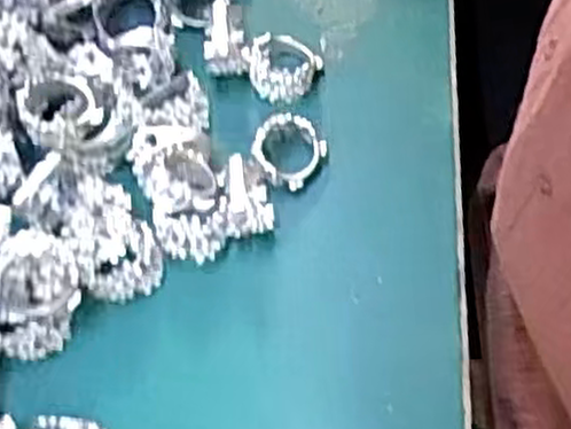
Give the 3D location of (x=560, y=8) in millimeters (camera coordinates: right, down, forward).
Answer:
(70, -52, 221)

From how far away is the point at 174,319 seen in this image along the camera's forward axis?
0.281m

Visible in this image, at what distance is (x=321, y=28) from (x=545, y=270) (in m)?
0.122

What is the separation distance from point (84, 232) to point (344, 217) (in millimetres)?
78

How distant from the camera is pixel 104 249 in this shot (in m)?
0.272

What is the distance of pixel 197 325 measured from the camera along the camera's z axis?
0.912 ft

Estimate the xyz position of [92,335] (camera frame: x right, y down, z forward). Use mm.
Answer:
(-56, 35, 283)

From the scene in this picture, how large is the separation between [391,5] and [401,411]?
0.465 ft

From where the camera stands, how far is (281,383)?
26.7cm

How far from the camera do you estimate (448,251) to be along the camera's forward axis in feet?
0.930

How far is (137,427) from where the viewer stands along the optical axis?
0.886 ft

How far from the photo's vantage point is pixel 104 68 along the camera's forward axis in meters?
0.295

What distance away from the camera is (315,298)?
0.277m

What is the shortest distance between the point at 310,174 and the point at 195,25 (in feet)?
0.233

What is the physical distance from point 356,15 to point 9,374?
0.525ft

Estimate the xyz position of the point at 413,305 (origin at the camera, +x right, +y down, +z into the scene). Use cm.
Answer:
(3.9, 2.8, 27.6)

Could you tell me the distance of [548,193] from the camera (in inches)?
9.15
